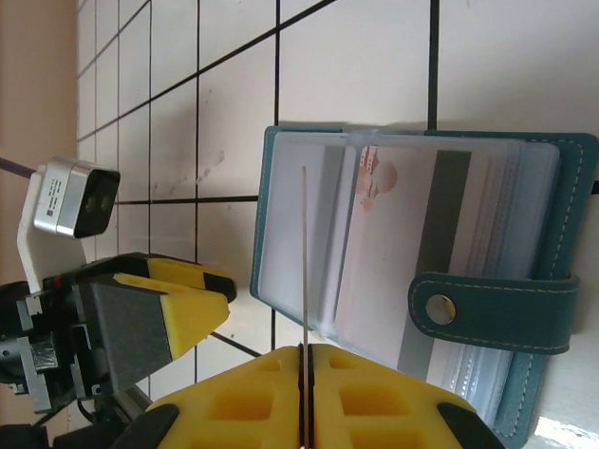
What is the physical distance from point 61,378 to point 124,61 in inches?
14.30

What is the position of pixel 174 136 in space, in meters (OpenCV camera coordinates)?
(-0.110, -0.077, 0.328)

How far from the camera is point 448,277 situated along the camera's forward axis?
124 millimetres

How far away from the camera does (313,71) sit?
0.655 feet

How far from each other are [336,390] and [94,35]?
0.615 meters

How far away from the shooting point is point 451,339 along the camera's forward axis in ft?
0.408

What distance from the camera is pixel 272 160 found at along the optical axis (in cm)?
21.2

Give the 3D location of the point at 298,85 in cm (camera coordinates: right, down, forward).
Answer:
(-0.1, -7.7, 20.9)

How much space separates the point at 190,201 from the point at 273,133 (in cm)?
12.5

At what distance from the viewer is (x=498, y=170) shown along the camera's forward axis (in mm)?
124

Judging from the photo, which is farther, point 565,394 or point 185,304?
point 185,304

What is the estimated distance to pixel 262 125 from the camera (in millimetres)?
234

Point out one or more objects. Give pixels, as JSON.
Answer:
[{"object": "credit card", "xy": [305, 242]}]

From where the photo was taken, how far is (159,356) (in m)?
0.192

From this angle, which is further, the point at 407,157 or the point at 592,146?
the point at 407,157

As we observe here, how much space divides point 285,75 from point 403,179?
10.9cm

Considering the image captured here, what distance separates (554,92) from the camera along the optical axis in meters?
0.118
